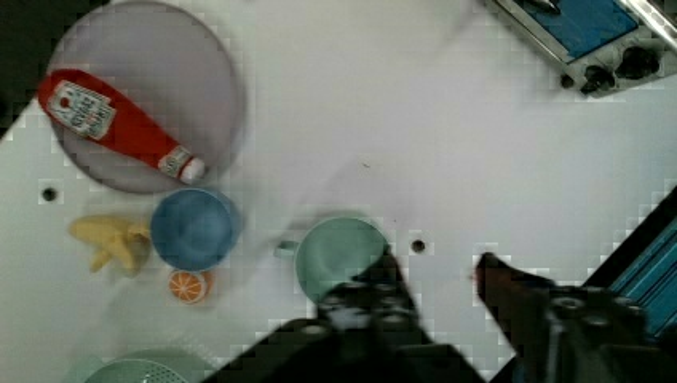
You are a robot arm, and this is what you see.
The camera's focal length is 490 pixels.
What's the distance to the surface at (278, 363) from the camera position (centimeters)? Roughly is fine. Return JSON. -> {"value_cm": 9}
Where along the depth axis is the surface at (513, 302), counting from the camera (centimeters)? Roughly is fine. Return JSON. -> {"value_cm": 14}
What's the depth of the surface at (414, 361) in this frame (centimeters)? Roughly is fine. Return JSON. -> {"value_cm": 8}
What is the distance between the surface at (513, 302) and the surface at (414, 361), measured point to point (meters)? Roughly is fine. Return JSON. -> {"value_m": 0.07}
